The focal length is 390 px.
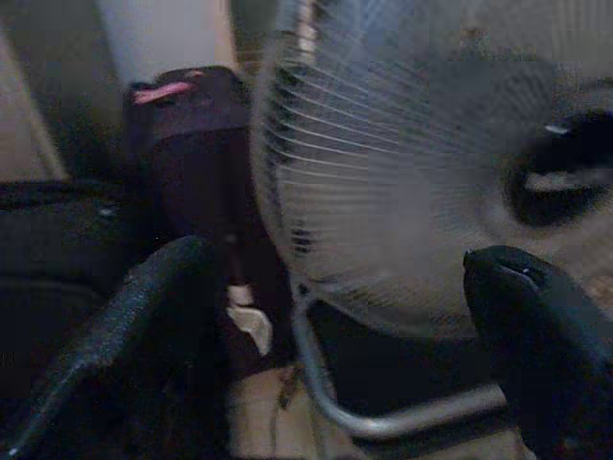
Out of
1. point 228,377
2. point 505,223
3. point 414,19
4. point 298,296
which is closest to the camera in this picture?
point 414,19

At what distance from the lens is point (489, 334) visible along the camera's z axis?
85 mm

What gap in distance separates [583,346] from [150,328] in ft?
0.233

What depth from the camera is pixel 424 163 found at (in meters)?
0.276

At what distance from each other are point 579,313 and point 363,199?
0.231 m

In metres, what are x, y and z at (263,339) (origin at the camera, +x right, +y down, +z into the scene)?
(-0.088, 0.211, 0.747)

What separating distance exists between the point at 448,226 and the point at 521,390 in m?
0.246

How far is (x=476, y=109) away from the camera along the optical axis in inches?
10.07

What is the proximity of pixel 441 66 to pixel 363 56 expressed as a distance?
49 millimetres

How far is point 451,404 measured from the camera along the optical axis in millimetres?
400

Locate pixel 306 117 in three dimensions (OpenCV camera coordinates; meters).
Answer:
(-0.002, -0.074, 0.258)

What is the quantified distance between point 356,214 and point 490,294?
0.716 feet

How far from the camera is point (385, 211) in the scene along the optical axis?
0.984ft

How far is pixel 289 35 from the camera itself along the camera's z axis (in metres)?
0.229

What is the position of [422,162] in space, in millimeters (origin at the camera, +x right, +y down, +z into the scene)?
(80, -47, 275)

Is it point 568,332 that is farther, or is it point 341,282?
point 341,282

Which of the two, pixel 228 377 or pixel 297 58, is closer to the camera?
pixel 297 58

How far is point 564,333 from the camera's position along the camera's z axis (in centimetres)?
6.5

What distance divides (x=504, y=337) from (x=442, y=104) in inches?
8.12

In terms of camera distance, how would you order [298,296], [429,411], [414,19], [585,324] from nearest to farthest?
[585,324]
[414,19]
[429,411]
[298,296]

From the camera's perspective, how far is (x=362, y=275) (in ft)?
1.108

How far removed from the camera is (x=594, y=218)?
1.002ft

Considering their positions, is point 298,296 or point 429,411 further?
point 298,296
